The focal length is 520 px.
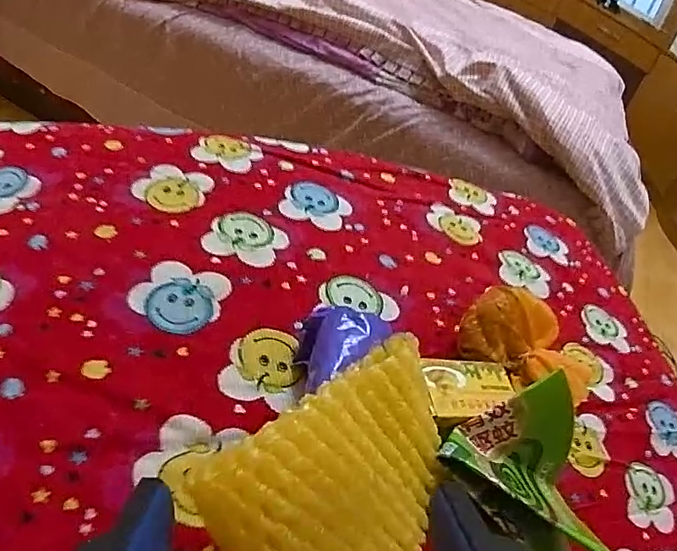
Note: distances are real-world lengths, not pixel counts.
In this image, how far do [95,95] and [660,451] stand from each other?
1.210m

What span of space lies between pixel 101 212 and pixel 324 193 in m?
0.118

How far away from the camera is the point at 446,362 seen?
0.189 metres

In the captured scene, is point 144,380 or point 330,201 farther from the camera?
point 330,201

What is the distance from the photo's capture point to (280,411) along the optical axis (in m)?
0.169

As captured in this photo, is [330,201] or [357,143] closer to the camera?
[330,201]

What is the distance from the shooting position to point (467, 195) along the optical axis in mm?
339

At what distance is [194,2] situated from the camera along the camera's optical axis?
2.962 ft

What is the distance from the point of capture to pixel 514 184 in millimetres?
743

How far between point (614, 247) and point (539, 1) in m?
2.529

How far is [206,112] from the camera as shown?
92.8cm

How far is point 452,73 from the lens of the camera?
0.759m

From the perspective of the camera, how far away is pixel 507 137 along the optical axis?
75.9cm

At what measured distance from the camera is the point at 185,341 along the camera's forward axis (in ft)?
0.587

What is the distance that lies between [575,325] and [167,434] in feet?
0.724

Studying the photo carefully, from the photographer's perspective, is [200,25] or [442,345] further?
[200,25]

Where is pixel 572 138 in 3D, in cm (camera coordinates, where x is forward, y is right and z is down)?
(69.3, 34.2, -21.0)

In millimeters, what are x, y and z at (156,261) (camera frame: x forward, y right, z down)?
(205, -74, -7)

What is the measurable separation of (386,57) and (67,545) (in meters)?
0.845

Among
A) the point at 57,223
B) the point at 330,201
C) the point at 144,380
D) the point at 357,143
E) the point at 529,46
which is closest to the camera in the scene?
the point at 144,380

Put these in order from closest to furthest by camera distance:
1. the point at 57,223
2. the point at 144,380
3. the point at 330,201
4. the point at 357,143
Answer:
the point at 144,380, the point at 57,223, the point at 330,201, the point at 357,143

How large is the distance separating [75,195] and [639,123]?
302.5cm

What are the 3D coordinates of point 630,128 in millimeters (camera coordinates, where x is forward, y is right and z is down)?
(2546, 1647, -889)
